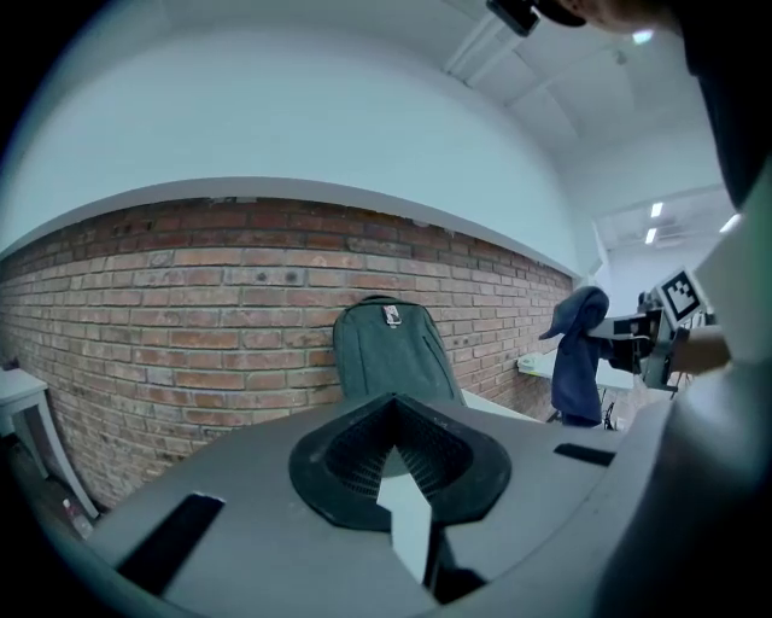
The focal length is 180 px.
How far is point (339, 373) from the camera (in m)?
0.37
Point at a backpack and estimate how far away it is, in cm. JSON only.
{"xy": [387, 344], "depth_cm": 43.0}
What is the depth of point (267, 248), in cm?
45.7
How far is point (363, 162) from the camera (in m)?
0.44
